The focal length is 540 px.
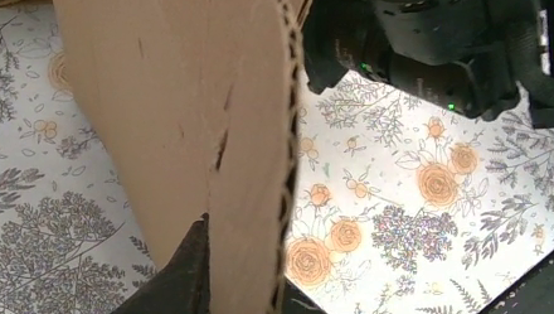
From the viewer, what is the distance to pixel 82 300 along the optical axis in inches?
14.43

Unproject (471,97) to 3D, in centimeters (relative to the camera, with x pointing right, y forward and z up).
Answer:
(9.9, 28.7, 3.0)

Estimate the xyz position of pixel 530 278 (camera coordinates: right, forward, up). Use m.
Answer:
(0.228, 0.503, -0.109)

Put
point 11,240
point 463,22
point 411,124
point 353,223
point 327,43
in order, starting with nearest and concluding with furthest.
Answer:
point 463,22 < point 327,43 < point 11,240 < point 353,223 < point 411,124

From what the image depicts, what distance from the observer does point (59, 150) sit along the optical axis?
0.392 meters

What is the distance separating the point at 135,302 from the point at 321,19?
0.875 feet

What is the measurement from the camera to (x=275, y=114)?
0.065 m

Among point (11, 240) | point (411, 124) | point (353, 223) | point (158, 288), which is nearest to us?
point (158, 288)

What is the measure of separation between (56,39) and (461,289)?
395 millimetres

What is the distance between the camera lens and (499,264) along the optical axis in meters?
0.494

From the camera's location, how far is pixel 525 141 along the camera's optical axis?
54.7 centimetres

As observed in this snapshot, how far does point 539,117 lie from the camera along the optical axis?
0.280 metres

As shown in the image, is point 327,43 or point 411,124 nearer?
point 327,43

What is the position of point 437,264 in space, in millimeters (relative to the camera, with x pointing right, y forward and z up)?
(136, 472, -92)

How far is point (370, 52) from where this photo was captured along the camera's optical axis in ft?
1.018

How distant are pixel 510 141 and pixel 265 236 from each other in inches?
20.72

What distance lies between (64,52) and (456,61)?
267 mm

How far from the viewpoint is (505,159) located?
0.533 metres

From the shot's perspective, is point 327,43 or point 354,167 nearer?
point 327,43

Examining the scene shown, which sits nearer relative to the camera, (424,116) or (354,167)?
(354,167)

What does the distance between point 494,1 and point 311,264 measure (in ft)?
0.839

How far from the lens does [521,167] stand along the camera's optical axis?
0.536 meters
